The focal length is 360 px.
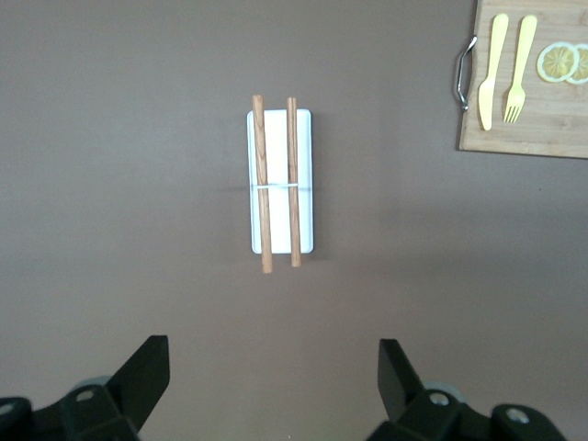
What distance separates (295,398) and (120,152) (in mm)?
547

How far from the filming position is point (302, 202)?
603mm

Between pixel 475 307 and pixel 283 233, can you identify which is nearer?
pixel 283 233

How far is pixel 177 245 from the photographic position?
63.3cm

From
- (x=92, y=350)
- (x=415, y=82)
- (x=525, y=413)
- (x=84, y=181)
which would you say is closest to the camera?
(x=525, y=413)

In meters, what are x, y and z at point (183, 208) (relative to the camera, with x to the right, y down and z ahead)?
(-0.199, -0.028, 0.623)

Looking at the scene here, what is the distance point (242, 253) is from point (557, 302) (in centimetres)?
56.4

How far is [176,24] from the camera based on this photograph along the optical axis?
0.579 metres

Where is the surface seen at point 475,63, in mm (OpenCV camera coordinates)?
(284, -255, 561)

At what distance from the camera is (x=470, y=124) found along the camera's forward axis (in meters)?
0.573

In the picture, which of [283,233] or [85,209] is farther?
[85,209]

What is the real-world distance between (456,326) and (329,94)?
0.464 metres

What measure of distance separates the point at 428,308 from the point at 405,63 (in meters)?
0.419

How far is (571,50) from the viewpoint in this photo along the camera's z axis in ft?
1.808

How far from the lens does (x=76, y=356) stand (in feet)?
2.200

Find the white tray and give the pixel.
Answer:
(283, 184)

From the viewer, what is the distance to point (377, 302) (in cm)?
63.5

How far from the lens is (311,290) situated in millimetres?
636
